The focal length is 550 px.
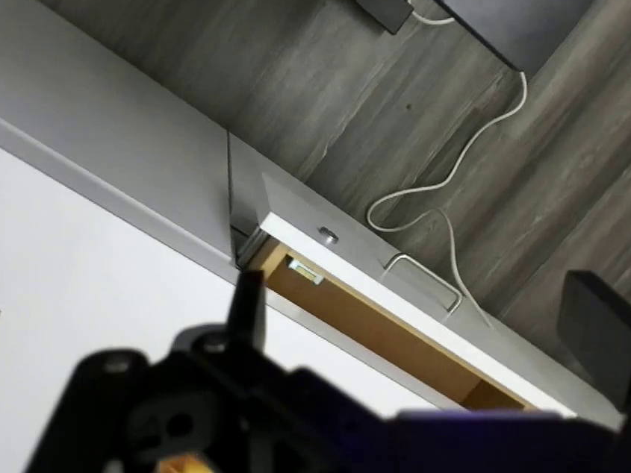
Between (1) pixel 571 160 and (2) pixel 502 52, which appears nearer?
(2) pixel 502 52

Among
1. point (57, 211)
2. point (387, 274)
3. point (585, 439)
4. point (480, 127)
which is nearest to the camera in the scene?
point (585, 439)

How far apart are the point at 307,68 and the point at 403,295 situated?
80.7 cm

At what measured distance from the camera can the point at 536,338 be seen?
1617 mm

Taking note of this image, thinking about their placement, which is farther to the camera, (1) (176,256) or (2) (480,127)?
(2) (480,127)

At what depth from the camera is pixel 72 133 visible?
519 mm

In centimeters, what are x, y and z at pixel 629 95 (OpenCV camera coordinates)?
(81.2, -36.7, 142.7)

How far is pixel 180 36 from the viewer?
1.18m

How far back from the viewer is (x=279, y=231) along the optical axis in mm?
525

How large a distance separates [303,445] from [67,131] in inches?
20.12

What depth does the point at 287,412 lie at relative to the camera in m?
0.09

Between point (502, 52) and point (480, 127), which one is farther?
point (480, 127)

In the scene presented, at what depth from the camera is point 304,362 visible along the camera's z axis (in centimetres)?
50.1

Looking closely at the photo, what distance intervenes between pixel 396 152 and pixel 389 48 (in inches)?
9.71

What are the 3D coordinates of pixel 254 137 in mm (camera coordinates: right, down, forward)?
(-143, -231, 1275)

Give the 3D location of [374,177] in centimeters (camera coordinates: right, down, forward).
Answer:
(14.6, -14.6, 136.0)

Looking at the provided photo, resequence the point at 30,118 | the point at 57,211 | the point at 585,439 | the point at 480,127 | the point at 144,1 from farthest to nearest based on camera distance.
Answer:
the point at 480,127, the point at 144,1, the point at 30,118, the point at 57,211, the point at 585,439

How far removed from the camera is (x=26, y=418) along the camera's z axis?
0.48 metres

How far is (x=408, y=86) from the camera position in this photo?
1306mm

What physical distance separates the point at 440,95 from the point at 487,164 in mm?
224

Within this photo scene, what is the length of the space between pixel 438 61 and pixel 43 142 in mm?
1048

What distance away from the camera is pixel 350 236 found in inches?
29.28

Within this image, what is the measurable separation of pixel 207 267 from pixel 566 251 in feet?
4.40
